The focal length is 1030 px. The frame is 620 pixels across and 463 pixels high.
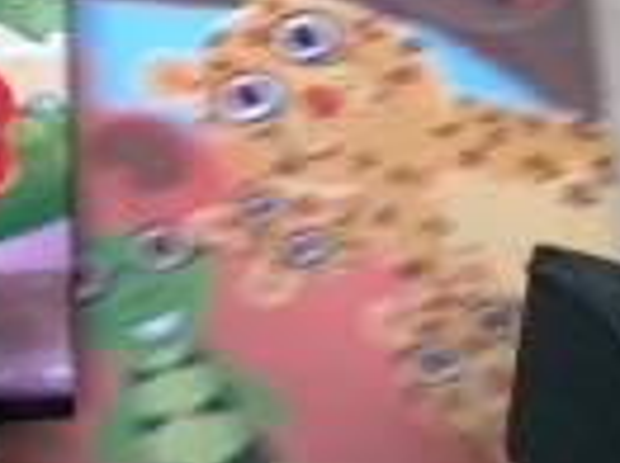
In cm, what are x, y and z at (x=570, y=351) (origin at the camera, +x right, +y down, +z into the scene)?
(2.0, 1.0, 8.8)

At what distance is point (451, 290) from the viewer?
0.125 meters

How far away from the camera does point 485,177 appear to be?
0.441 ft

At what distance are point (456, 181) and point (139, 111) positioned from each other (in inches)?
1.62

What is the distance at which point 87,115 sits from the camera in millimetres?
131

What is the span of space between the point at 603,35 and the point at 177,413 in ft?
0.380

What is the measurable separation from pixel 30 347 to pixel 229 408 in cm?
2.5

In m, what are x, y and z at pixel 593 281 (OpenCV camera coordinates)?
(0.022, 0.004, 0.088)

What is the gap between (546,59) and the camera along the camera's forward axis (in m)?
0.147

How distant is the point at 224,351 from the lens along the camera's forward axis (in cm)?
11.6

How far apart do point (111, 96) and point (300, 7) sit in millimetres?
31

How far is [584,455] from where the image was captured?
0.085 m

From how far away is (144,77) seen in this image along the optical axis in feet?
0.444

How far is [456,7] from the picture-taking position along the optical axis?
0.149 metres

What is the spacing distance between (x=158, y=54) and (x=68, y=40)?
1.2 centimetres

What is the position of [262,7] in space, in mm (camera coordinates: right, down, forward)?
(-7, -31, 145)

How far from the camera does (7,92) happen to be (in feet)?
0.381
